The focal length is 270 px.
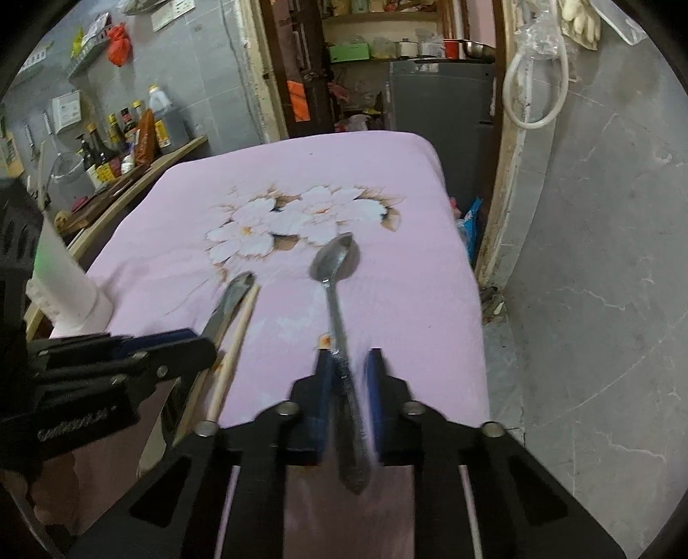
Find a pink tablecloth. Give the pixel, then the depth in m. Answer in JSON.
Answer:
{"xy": [400, 181], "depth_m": 0.247}

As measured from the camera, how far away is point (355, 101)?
56.97 inches

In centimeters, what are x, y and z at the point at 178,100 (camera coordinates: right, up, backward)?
(-53.1, 60.2, -54.6)

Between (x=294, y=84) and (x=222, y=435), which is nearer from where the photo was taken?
(x=222, y=435)

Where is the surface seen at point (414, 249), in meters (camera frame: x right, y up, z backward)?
(0.049, 0.029, -0.182)

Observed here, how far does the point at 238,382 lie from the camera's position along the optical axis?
12.8 cm

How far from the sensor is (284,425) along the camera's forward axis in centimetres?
7.1

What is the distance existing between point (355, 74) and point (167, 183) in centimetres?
167.6

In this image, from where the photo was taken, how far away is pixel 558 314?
55.5cm

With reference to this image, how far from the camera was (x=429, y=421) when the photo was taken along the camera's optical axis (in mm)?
73

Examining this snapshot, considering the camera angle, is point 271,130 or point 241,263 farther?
point 271,130

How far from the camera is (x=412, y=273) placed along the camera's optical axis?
0.547 feet

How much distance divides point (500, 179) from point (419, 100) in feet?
1.460

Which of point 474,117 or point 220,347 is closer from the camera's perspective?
point 220,347

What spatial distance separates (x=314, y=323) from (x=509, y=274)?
1019mm

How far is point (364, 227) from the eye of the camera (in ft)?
0.671

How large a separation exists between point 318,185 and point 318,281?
14.3 cm

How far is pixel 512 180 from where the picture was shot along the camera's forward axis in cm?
63.8

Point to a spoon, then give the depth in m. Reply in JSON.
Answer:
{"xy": [338, 301], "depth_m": 0.156}
